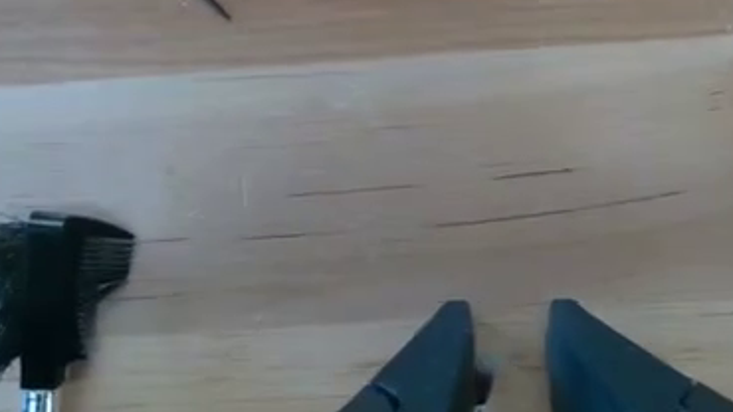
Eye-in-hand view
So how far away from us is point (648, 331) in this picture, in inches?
The camera is 3.7 inches from point (648, 331).
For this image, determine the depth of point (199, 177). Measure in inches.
I'd say 3.7 inches.
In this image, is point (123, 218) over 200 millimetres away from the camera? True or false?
false
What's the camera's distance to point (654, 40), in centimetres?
Its depth is about 8.3 centimetres.
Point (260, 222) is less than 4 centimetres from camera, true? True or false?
false
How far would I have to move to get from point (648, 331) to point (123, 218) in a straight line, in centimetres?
Around 7.9 centimetres, point to point.
